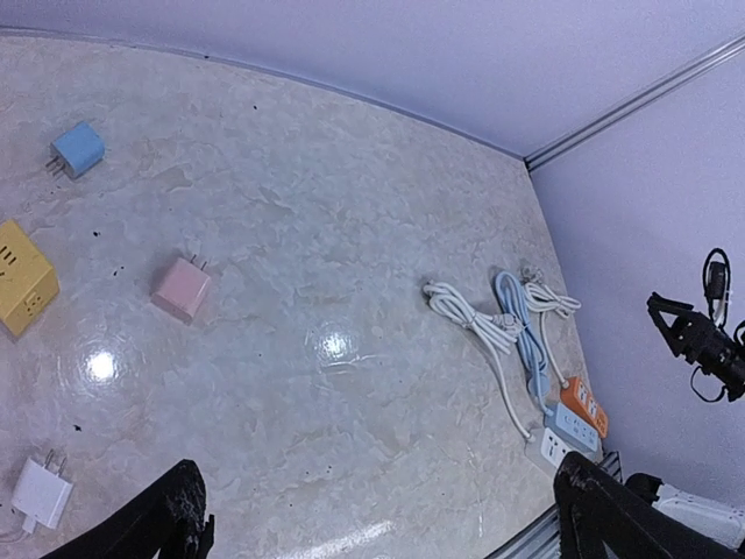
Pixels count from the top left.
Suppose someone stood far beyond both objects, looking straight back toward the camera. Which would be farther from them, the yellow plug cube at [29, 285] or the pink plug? The yellow plug cube
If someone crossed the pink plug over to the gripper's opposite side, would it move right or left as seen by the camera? Right
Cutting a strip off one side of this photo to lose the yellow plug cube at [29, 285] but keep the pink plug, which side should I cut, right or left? Left
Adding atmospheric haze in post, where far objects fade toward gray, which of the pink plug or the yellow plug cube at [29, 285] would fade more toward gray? The pink plug
